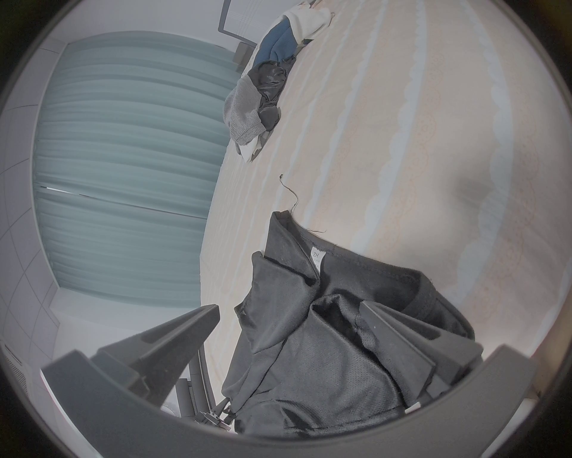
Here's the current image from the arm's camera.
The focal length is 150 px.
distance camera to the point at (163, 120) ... 94.9 cm
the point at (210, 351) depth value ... 58.2 cm
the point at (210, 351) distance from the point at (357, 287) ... 83.9 cm
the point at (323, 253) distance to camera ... 14.5 cm
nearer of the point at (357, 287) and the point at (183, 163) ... the point at (357, 287)
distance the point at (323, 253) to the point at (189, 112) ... 164.1 cm
